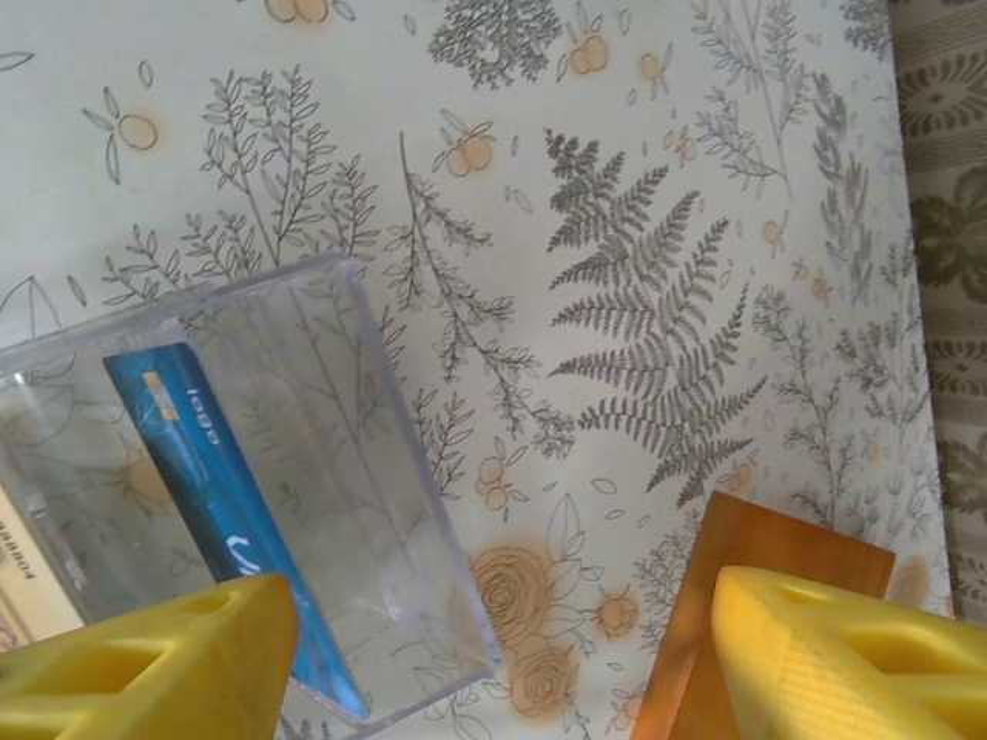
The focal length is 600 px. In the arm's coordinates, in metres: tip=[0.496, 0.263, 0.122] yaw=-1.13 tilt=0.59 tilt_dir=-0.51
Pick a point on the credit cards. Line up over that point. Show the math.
Credit cards: at (232, 524)
Where the gripper would land: (338, 458)
Offset right in the picture ≈ -0.034 m
Offset up in the picture ≈ 0.000 m
Picture right, in the arm's axes = (cos(yaw), sin(yaw)) = (cos(-1.13), sin(-1.13)) = (0.427, -0.904)
Picture up, in the arm's axes = (-sin(yaw), cos(yaw)) = (0.904, 0.427)
Move = offset right * picture right + offset up * picture up = -0.034 * (0.427, -0.904) + 0.000 * (0.904, 0.427) = (-0.015, 0.031) m
Target = tip + move = (0.496, 0.263) + (-0.015, 0.031) = (0.481, 0.294) m
Length of the move = sqrt((-0.015)^2 + 0.031^2) = 0.034 m
Lined up before moving (within 0.02 m)? 0.034 >= 0.02, so no
